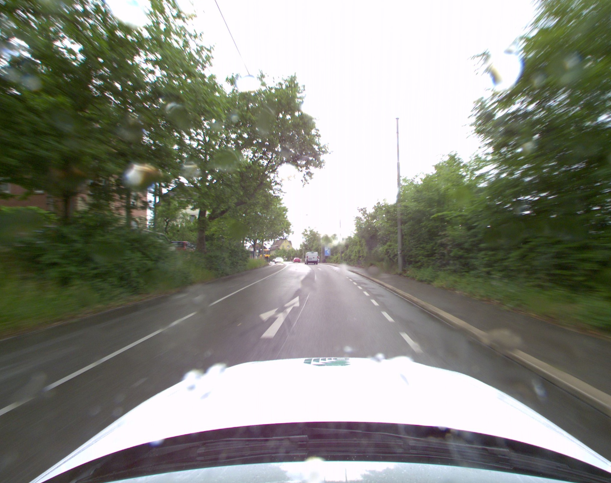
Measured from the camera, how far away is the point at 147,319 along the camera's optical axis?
720cm

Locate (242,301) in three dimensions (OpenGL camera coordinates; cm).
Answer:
(-200, -193, -913)

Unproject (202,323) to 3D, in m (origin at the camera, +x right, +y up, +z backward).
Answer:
(-2.31, -1.85, -6.43)

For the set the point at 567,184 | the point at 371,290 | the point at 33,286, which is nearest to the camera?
the point at 567,184

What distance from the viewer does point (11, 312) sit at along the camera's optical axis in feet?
21.8

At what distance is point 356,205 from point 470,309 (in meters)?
28.4

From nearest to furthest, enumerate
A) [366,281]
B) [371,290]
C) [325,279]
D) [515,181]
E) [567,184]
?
[567,184] → [515,181] → [371,290] → [366,281] → [325,279]

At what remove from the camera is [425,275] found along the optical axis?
499 inches

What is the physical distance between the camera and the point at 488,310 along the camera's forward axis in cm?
627

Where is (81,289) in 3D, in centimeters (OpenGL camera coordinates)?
(-678, -146, -892)

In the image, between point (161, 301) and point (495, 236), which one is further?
point (161, 301)

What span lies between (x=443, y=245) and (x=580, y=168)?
7.44 metres

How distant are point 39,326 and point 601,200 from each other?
12.2m

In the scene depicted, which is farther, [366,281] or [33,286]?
[366,281]

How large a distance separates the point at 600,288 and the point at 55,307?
11780 millimetres

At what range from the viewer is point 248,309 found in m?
7.69

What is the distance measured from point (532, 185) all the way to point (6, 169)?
47.6 feet

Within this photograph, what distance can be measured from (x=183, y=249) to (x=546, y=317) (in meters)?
18.8

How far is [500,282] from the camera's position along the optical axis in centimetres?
710

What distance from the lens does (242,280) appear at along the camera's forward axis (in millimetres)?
17469

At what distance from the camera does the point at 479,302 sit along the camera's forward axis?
23.7 ft

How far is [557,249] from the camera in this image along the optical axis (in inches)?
224

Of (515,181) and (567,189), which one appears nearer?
(567,189)
